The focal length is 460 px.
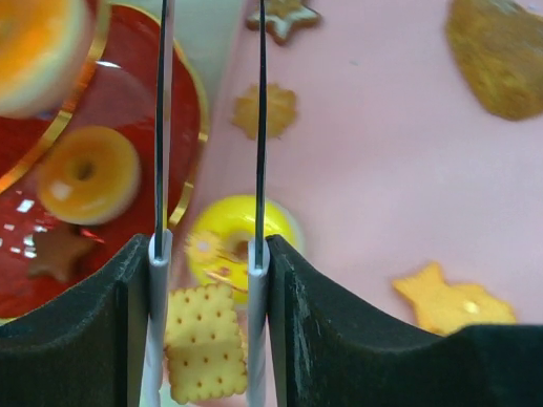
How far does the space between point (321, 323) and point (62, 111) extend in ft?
0.46

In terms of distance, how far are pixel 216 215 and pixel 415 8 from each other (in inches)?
7.90

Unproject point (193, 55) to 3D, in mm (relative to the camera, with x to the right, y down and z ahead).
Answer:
(-59, -112, 337)

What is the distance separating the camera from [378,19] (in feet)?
1.07

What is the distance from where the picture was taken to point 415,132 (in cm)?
29.9

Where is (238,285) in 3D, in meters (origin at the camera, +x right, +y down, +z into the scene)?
(-0.018, 0.045, 0.250)

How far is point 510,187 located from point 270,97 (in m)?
0.15

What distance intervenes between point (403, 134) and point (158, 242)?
0.688ft

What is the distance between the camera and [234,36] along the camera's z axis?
0.33 meters

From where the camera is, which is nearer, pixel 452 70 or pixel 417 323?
pixel 417 323

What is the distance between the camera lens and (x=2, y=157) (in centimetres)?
17.4

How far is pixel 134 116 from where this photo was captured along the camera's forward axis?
1.055 ft

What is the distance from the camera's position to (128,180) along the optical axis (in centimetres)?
28.2

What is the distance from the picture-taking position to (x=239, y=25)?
0.33 meters

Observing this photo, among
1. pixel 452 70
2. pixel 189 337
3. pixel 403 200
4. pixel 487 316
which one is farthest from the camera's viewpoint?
pixel 452 70

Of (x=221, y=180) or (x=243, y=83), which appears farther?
(x=243, y=83)

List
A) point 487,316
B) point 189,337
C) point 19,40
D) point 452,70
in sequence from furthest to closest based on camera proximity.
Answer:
point 452,70 → point 487,316 → point 19,40 → point 189,337

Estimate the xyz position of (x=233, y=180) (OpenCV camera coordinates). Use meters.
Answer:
(-0.026, -0.015, 0.301)

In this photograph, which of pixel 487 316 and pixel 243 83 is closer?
pixel 487 316

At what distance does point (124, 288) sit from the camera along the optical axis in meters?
0.09

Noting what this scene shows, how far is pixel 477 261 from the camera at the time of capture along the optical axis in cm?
27.2
